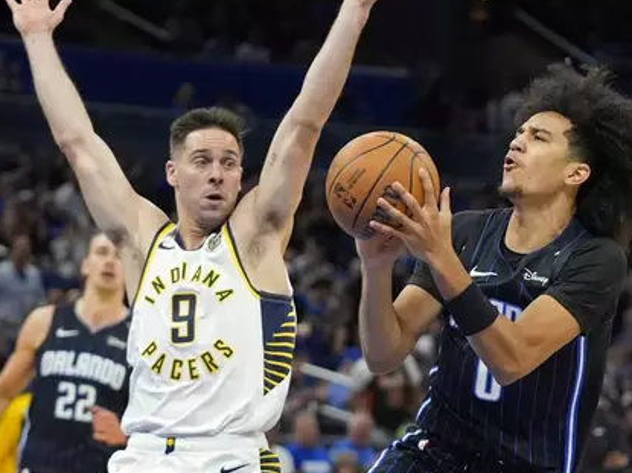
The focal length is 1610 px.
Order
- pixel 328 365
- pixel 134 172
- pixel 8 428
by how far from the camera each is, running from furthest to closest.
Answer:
pixel 134 172, pixel 328 365, pixel 8 428

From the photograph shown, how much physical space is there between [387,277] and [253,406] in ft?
2.10

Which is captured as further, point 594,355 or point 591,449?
point 591,449

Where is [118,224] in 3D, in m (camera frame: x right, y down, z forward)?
(-0.71, -0.04, 5.79)

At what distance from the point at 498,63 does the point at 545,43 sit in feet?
4.93

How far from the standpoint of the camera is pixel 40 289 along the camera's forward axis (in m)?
13.9

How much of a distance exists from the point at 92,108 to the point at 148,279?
13335 millimetres

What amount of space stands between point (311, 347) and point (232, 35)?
7.50 meters

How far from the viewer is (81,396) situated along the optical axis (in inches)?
310

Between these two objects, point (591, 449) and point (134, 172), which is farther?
point (134, 172)

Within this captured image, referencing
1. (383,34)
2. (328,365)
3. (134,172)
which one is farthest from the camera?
(383,34)

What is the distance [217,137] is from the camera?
5686 mm

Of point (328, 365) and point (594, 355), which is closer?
point (594, 355)

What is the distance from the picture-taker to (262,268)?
5.49m

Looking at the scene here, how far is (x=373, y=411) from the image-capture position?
513 inches

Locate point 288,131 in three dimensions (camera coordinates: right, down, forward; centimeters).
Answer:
(-9, -35, 544)

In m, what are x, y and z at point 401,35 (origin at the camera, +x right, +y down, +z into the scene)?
(1.18, -2.79, 22.37)

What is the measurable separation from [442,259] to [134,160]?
13804mm

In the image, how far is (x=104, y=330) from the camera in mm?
8037

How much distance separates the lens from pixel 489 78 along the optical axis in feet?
71.7

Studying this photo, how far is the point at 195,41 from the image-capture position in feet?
68.2

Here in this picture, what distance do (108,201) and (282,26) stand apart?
16.2 metres

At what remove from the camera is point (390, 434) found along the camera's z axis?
13.0 metres
